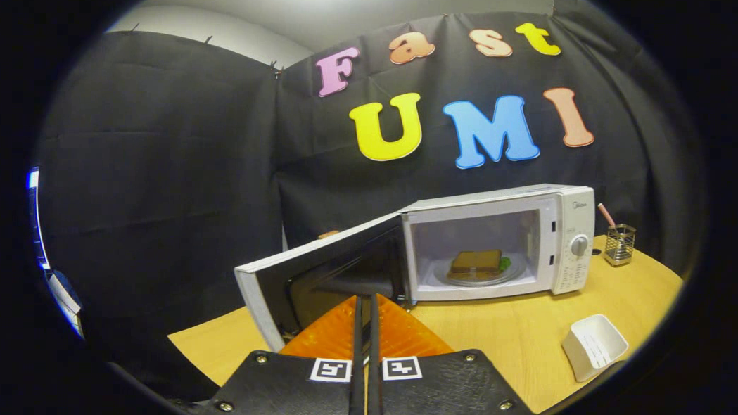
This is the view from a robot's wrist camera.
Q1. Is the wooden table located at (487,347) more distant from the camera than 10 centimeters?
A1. yes

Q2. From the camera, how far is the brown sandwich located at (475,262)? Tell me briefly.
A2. Approximately 47.7 centimeters.

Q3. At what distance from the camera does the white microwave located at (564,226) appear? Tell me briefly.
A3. Roughly 30.1 centimeters.

